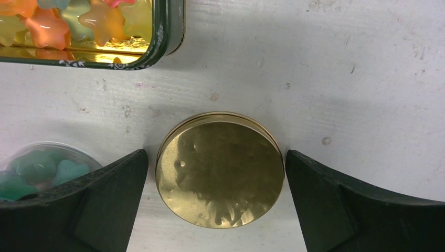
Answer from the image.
For the fingers to line up with the gold lid located at 220,179, the hand should shift 0.1 inches right.
